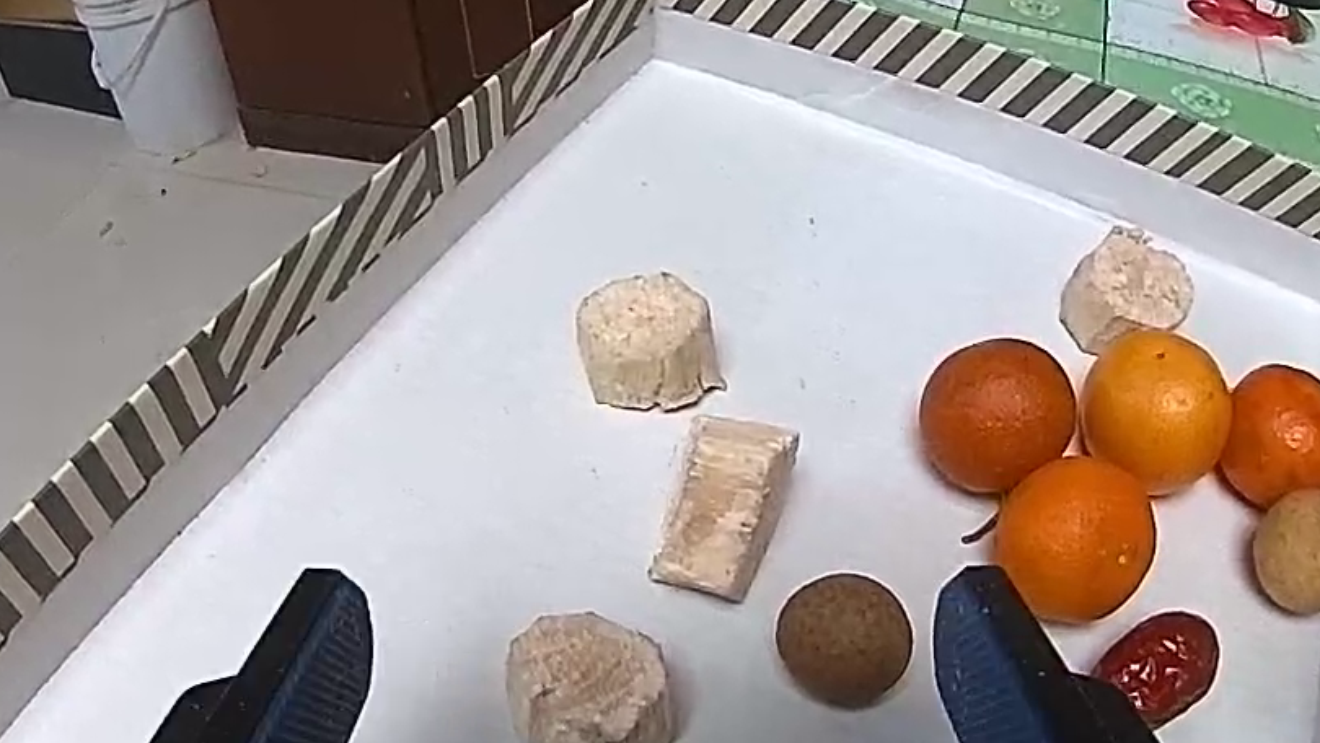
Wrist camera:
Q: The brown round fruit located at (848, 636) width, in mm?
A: Approximately 21 mm.
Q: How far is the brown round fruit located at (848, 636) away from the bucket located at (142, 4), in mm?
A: Approximately 1739 mm.
